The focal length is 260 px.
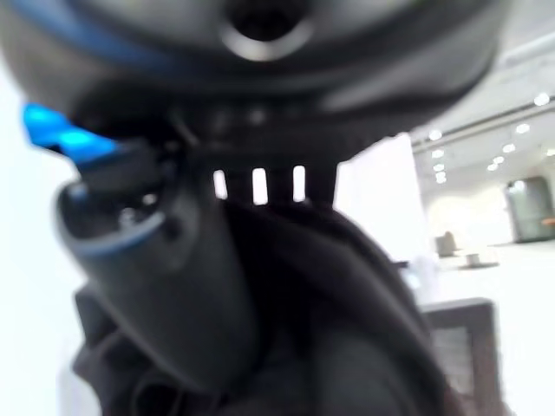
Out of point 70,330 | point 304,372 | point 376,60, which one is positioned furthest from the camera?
point 70,330

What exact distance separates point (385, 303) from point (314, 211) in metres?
0.04

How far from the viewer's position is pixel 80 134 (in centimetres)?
5.3

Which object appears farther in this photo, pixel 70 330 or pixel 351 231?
pixel 70 330

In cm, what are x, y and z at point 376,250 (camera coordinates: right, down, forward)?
(3.2, 1.1, 8.3)

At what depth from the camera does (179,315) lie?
60 mm

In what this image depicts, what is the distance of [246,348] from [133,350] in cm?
5.2

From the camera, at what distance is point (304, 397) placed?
65 mm

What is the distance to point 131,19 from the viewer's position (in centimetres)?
4.1

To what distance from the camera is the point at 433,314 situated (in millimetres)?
353

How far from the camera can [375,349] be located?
2.74 inches

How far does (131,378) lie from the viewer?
0.09 m

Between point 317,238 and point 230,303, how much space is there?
31 mm

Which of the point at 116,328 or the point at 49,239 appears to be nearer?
the point at 116,328

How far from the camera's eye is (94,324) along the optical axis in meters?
0.11

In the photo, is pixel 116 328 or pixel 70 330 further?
pixel 70 330

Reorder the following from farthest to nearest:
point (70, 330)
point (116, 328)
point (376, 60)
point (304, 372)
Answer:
point (70, 330), point (116, 328), point (304, 372), point (376, 60)

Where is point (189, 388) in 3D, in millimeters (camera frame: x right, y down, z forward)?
(-25, 50, 76)

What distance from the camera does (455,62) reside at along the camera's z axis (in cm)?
5.1

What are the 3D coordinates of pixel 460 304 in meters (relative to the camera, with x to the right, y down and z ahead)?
(0.248, 0.118, 0.351)

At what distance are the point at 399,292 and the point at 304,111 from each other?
0.199ft

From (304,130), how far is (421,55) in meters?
0.03

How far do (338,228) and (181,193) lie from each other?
5.0 cm
